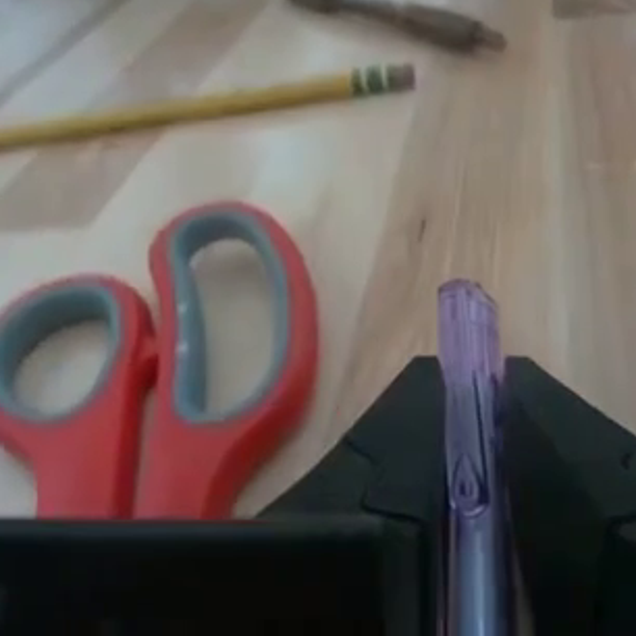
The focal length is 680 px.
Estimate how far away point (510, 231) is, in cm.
14.5
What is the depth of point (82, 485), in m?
0.104
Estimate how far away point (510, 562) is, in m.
0.085
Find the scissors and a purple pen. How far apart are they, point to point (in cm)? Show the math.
Scissors: pixel (202, 452), depth ≈ 10.6 cm
Purple pen: pixel (470, 331), depth ≈ 10.4 cm
Difference in the image plane ≈ 4.6 cm
Depth difference = 10.6 − 10.4 = 0.2 cm
Distance = √(difference in the image plane² + depth difference²) = √(4.6² + 0.2²) = 4.6 cm
